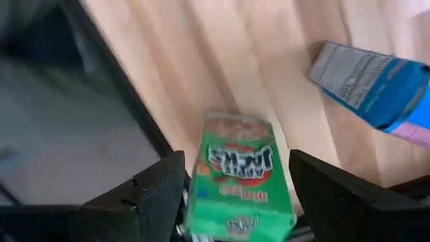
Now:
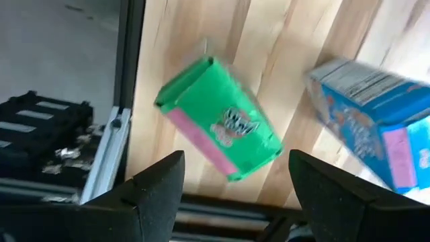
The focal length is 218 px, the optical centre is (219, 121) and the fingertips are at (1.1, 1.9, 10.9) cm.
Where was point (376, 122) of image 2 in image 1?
[374, 126]
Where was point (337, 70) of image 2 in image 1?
[328, 65]
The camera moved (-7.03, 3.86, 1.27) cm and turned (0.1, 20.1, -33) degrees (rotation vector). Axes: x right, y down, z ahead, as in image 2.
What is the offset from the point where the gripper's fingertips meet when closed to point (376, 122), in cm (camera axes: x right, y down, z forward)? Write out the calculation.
In image 1: (374, 126)
Lens distortion: small
Corrected for the turn = (374, 126) rotated by (-0.1, -20.1, 33) degrees = (260, 178)
Parallax in x = 260 - 376 = -116 px
Pixels from centre = 260 - 219 = 41 px
Depth = (focal length × move right - pixels from centre × move ahead) / parallax = (218 × (-7.03) - 41 × 1.27) / (-116) = (-1532.54 - 52.07) / (-116) = -1584.61 / (-116) = 13.7 cm
Right of the camera = (x - centre x) × depth / focal length = (376 - 219) × 13.7 / 218 = 9.9 cm
Down from the camera = (y - centre y) × depth / focal length = (122 - 121) × 13.7 / 218 = 0.1 cm
From the fingertips = (right, down, depth) - fingertips = (9.9, 0.1, 13.7) - (1.1, 1.9, 10.9) = (8.8, -1.8, 2.8) cm
Would the fingertips close on that exact spot? no
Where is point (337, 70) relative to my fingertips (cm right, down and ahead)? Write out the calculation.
In image 1: (328, 65)
Lens distortion: small
Corrected for the turn = (328, 65) rotated by (-0.1, -20.1, 33) degrees = (258, 112)
Parallax in x = 258 - 337 = -79 px
Pixels from centre = 258 - 219 = 39 px
Depth = (focal length × move right - pixels from centre × move ahead) / parallax = (218 × (-7.03) - 39 × 1.27) / (-79) = (-1532.54 - 49.53) / (-79) = -1582.07 / (-79) = 20.0 cm
Right of the camera = (x - centre x) × depth / focal length = (337 - 219) × 20.0 / 218 = 10.8 cm
Down from the camera = (y - centre y) × depth / focal length = (70 - 121) × 20.0 / 218 = -4.7 cm
From the fingertips = (right, down, depth) - fingertips = (10.8, -4.7, 20.0) - (1.1, 1.9, 10.9) = (9.7, -6.6, 9.1) cm
Would the fingertips close on that exact spot? no
